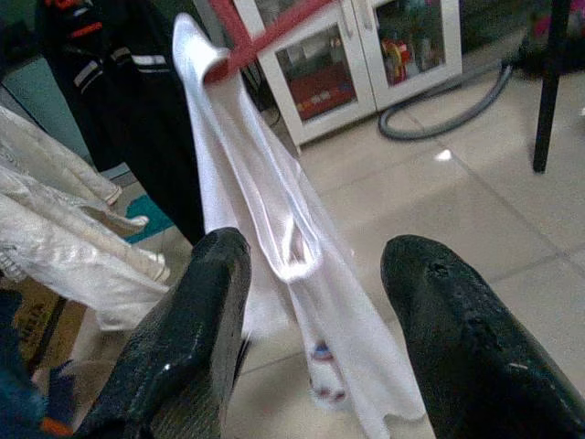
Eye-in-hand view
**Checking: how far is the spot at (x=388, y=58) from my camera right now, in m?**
1.437 m

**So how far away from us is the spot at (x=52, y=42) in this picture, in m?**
0.750 m

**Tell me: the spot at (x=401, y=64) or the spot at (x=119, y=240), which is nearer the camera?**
the spot at (x=119, y=240)

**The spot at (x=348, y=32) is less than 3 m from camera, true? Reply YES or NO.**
YES

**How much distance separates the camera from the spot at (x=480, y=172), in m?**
1.103 m

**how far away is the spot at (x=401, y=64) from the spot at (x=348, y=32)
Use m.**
0.255 m

